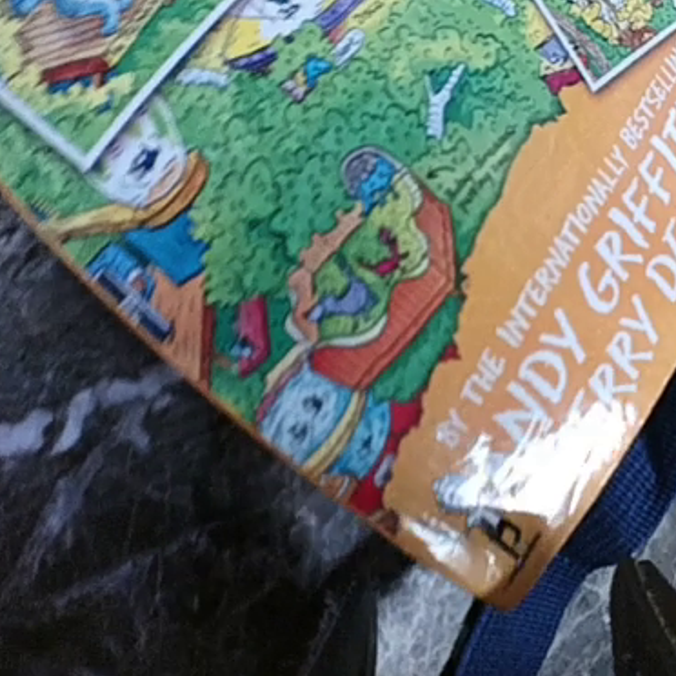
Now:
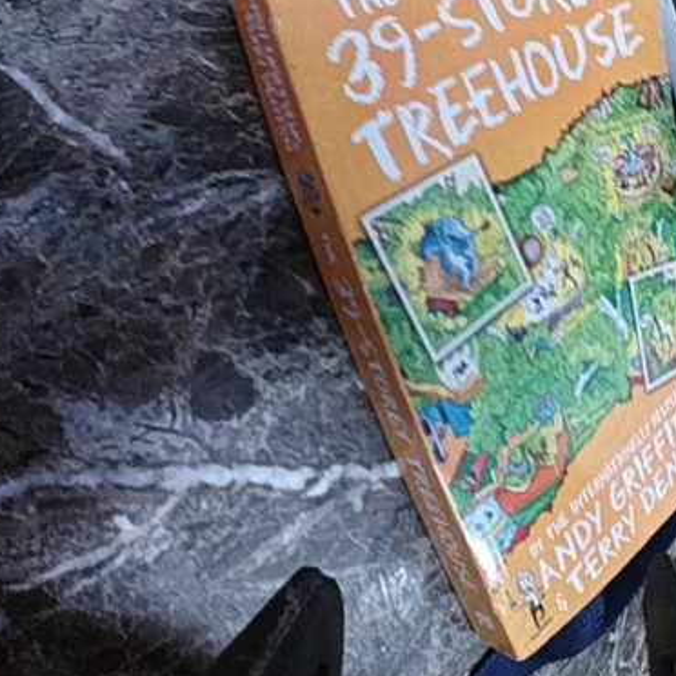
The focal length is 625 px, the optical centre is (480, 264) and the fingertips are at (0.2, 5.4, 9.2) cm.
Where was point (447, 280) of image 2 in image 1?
[75, 30]
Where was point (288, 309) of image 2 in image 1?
out of view
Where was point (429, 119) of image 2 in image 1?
out of view
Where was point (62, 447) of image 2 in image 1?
out of view
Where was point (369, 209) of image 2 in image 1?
out of view
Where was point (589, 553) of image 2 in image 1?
[576, 403]
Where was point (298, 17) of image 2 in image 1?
out of view
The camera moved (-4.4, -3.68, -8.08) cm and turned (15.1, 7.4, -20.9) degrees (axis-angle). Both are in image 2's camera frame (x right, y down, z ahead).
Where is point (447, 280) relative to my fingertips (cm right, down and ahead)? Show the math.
Same point in image 1: (75, 30)
Lens distortion: too large to triangulate
Estimated depth ≈ 15.1 cm
Right of the camera = (x − centre x) × depth ÷ focal length = (447 − 480) × 15.1 ÷ 625 = -0.8 cm
Down from the camera = (y − centre y) × depth ÷ focal length = (280 − 264) × 15.1 ÷ 625 = 0.4 cm
Offset = (right, down, depth) − fingertips = (-0.8, 0.4, 15.1) − (0.2, 5.4, 9.2) = (-1.0, -5.0, 5.9) cm
Between the fingers? no
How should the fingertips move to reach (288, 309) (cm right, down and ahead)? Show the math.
Same point in image 1: out of view, so can't triangulate
Estimated depth ≈ 14.7 cm
Right of the camera ≈ -4.7 cm
Down from the camera ≈ 1.1 cm
Offset = (right, down, depth) − fingertips = (-4.7, 1.1, 14.7) − (0.2, 5.4, 9.2) = (-4.9, -4.3, 5.5) cm
Between the fingers? no
